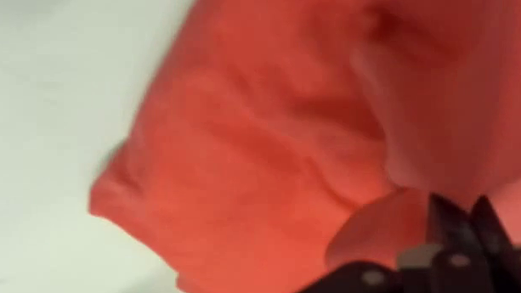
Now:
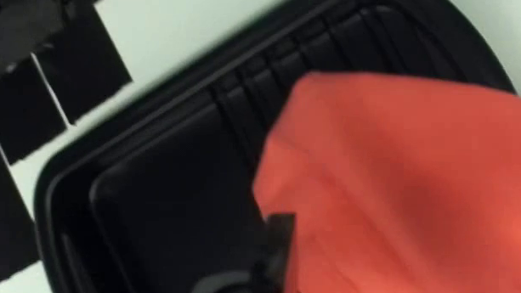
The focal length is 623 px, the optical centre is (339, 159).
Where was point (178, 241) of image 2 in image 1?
out of view
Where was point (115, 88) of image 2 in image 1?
out of view
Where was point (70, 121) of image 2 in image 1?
out of view
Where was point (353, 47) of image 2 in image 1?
out of view
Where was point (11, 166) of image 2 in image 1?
out of view
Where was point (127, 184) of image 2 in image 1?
out of view
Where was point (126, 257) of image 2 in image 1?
out of view
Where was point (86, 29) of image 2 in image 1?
out of view
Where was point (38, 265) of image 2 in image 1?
out of view
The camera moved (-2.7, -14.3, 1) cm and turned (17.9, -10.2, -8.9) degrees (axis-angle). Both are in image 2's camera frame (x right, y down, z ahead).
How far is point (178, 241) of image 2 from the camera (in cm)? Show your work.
In image 1: out of view, so can't triangulate
Depth ≈ 33.8 cm
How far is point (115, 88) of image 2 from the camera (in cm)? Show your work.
In image 1: out of view, so can't triangulate
Depth ≈ 34.2 cm
